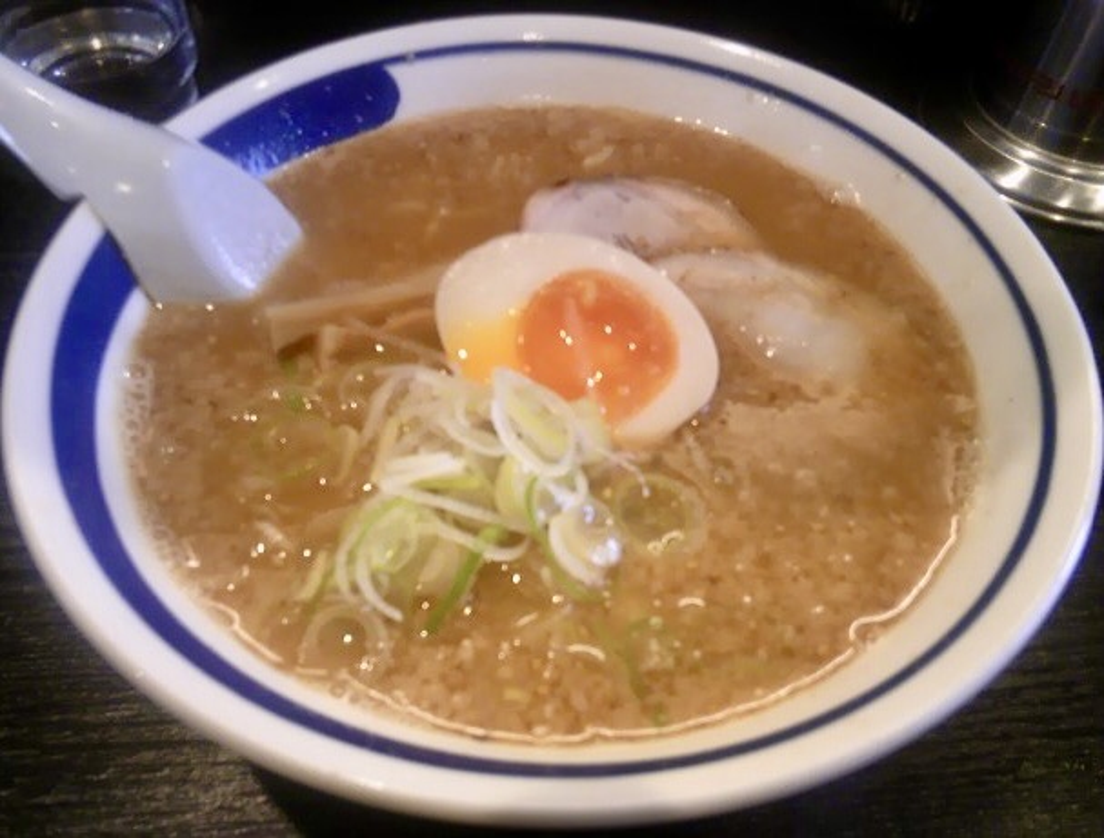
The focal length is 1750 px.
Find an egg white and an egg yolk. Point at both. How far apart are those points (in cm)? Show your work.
Egg white: pixel (548, 259), depth ~ 34.3 cm
Egg yolk: pixel (597, 342), depth ~ 33.1 cm
Offset across the image ~ 1.9 cm
Depth offset = 34.3 - 33.1 = 1.2 cm
Distance = sqrt(offset across the image**2 + depth offset**2) = sqrt(1.9**2 + 1.2**2) = 2.2 cm
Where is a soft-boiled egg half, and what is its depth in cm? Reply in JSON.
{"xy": [581, 328], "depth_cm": 33.3}
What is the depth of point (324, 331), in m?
0.33
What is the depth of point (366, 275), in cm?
35.2
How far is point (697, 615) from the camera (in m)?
0.30
